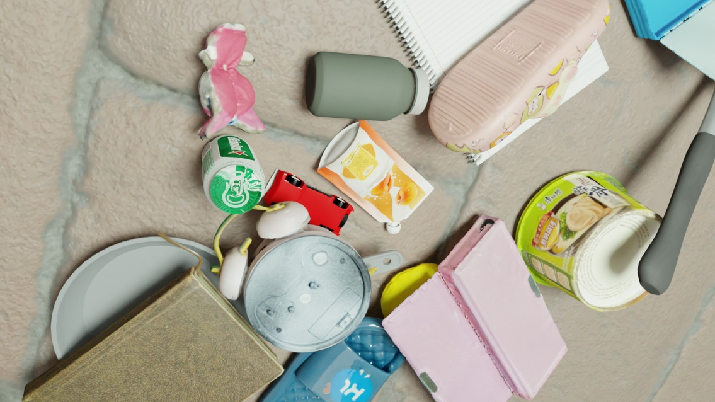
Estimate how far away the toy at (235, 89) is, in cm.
52.6
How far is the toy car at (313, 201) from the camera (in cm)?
59.0
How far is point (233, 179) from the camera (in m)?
0.50
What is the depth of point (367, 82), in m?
0.51
